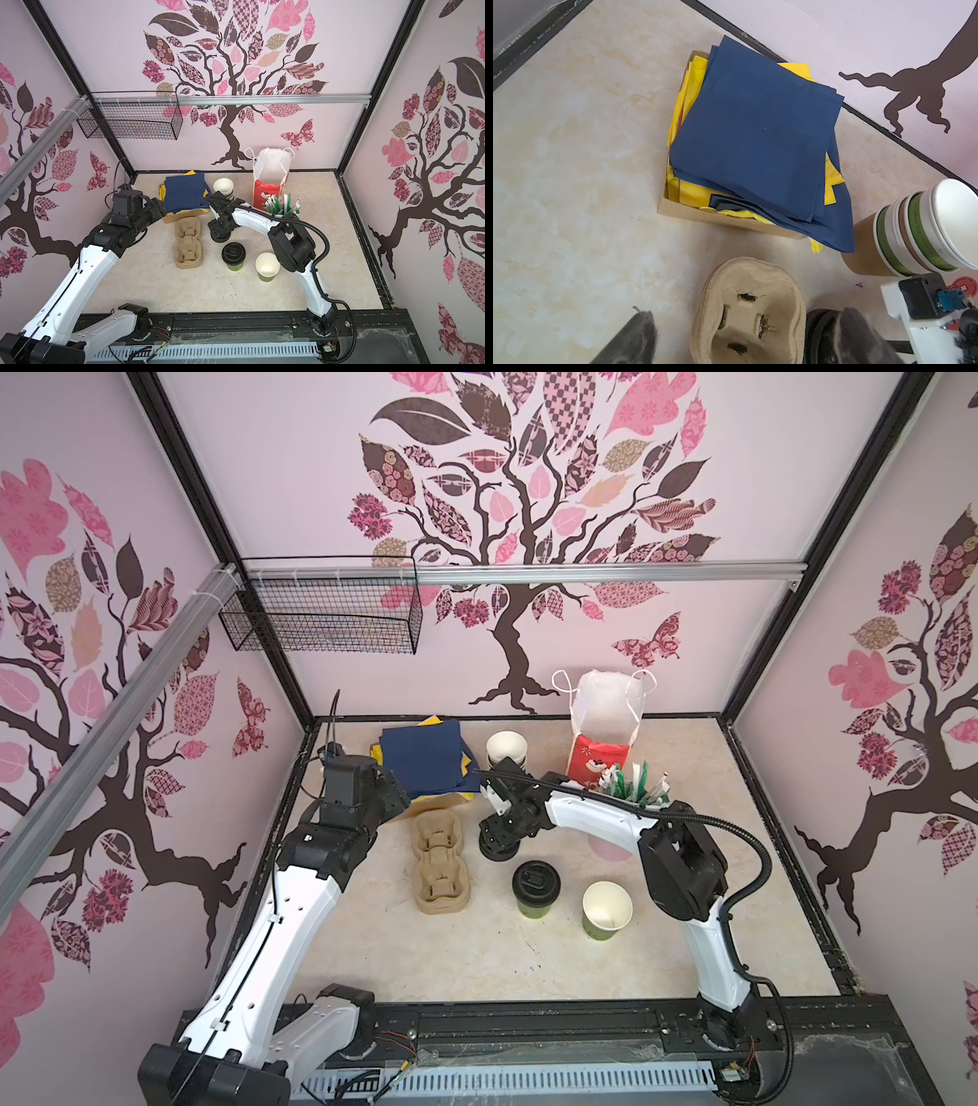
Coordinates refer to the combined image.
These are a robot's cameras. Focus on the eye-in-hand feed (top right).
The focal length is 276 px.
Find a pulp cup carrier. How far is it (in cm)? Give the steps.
Location: (745, 342)
Opposite edges: (691, 339), (801, 362)
Span in the image = sqrt((801 - 691)^2 + (362 - 339)^2) = 112 px
Actual span: about 10.7 cm
Distance = focal length * actual span / span in the image = 276 * 10.7 / 112 = 26.4 cm
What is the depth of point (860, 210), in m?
0.462
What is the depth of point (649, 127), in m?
0.374
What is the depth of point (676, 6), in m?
0.471
